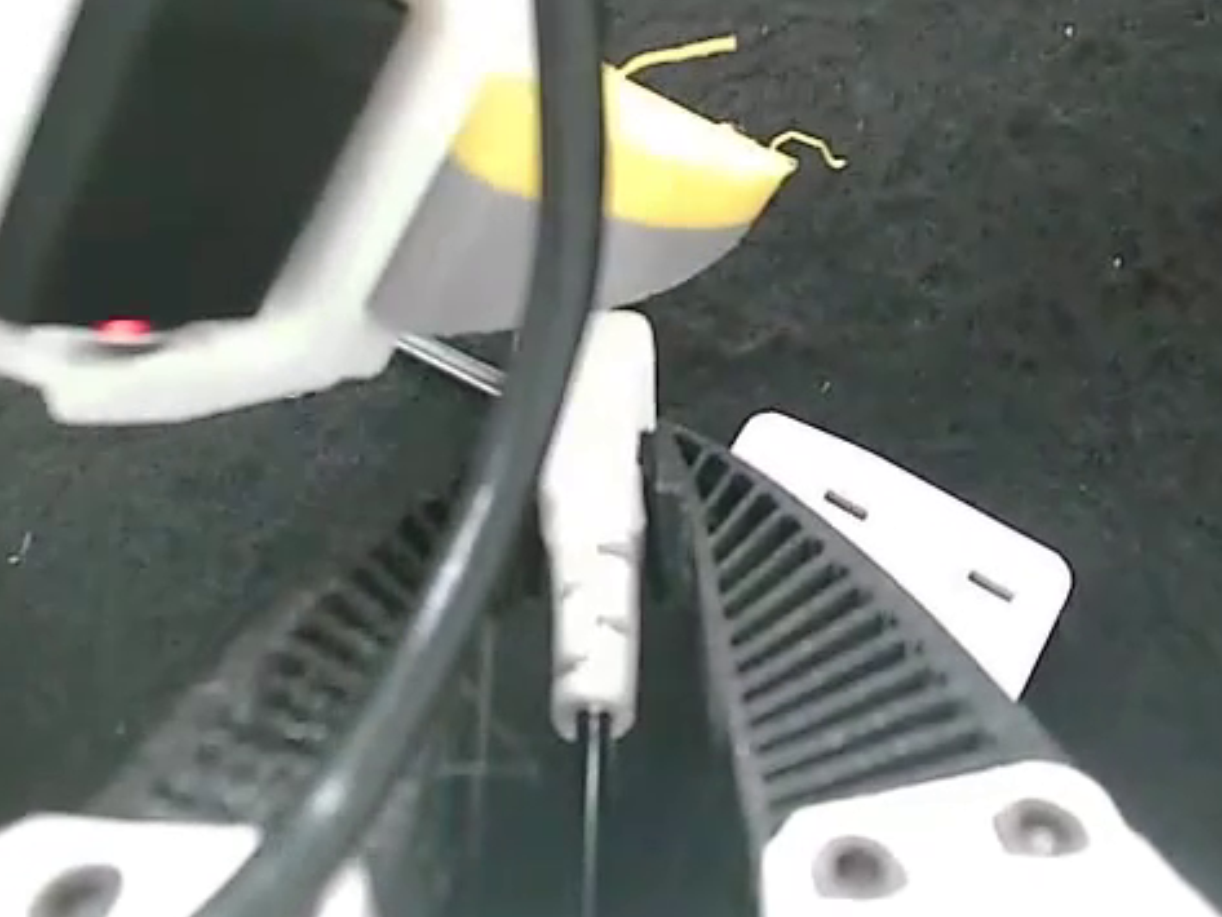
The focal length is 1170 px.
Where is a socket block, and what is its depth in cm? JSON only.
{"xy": [959, 566], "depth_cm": 15.6}
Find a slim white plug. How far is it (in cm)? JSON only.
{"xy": [600, 512], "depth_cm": 11.8}
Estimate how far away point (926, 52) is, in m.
0.213
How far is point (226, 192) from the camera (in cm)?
9.2
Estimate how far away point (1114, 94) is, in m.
0.208
